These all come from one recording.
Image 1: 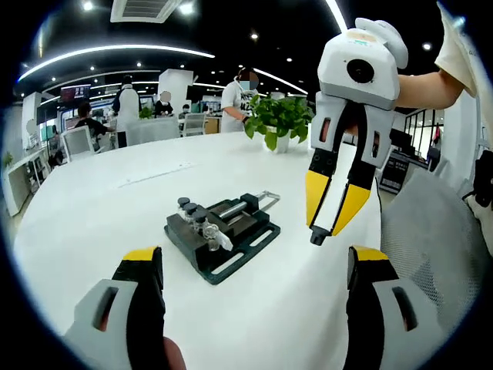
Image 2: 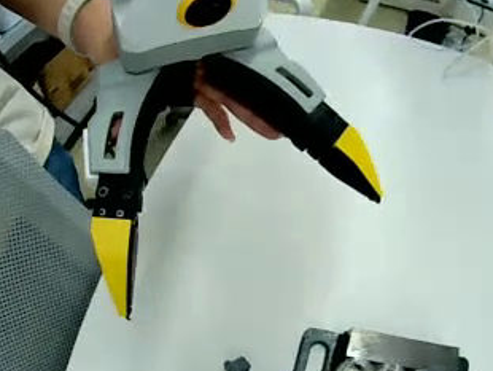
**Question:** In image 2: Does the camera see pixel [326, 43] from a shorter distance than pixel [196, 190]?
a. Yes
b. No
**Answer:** b. No

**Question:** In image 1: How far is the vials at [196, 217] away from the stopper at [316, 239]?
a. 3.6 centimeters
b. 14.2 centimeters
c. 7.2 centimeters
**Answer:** b. 14.2 centimeters

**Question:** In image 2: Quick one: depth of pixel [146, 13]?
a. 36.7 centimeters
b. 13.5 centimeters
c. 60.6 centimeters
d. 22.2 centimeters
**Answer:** b. 13.5 centimeters

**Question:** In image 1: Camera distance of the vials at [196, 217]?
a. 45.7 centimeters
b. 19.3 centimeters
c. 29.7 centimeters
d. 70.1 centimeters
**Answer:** b. 19.3 centimeters

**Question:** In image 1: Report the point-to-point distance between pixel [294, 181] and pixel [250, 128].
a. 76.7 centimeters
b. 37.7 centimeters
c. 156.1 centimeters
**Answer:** b. 37.7 centimeters

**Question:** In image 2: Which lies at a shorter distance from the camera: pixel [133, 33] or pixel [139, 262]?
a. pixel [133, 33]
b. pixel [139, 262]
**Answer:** a. pixel [133, 33]

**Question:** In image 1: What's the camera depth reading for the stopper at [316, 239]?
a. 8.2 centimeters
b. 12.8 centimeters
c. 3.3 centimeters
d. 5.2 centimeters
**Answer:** b. 12.8 centimeters

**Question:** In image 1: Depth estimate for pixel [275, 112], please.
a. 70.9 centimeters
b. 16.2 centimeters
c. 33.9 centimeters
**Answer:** a. 70.9 centimeters

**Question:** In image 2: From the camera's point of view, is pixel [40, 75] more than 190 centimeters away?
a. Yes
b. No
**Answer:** b. No

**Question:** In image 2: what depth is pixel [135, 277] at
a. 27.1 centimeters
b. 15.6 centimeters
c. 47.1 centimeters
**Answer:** a. 27.1 centimeters

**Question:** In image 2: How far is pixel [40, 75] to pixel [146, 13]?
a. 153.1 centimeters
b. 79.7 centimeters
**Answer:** a. 153.1 centimeters

